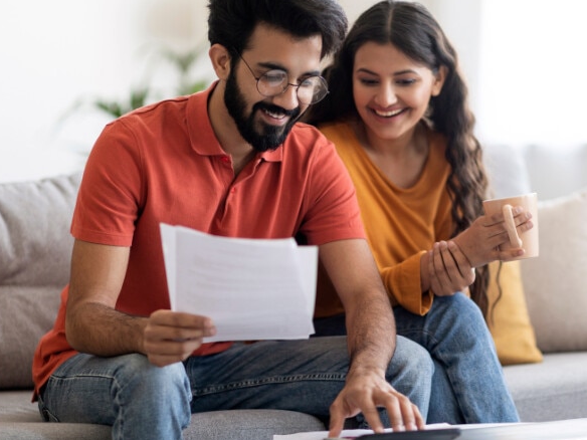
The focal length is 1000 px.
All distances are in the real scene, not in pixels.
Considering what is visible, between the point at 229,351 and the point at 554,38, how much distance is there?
241 cm

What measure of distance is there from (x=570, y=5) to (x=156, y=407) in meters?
2.78

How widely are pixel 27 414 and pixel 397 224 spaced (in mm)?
853

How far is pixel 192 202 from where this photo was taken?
1.75m

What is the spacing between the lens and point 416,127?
2316mm

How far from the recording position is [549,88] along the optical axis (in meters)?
3.79

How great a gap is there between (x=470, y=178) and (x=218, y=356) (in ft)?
2.41

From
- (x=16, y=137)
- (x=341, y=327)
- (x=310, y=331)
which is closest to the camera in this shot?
(x=310, y=331)

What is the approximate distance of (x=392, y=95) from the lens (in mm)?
2101

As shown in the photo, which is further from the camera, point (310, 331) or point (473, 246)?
point (473, 246)

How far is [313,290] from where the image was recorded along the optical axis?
1.24 meters

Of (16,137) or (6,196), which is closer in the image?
(6,196)

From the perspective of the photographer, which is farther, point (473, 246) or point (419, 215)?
point (419, 215)

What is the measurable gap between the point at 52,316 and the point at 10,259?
0.15 metres

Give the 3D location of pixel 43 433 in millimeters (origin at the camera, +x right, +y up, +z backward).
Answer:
(-392, -336, -1590)

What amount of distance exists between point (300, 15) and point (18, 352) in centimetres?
97

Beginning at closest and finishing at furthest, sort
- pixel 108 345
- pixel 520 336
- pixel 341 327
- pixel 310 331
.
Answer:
pixel 310 331 < pixel 108 345 < pixel 341 327 < pixel 520 336

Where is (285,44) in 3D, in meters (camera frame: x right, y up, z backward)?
(-0.01, 0.30, -1.70)

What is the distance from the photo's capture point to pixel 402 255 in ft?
7.09

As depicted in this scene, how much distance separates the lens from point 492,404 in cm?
176

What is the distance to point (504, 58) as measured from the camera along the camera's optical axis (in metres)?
3.95

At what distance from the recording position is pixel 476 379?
1.77 metres

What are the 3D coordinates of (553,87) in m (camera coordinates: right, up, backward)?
(0.99, 0.50, -3.77)
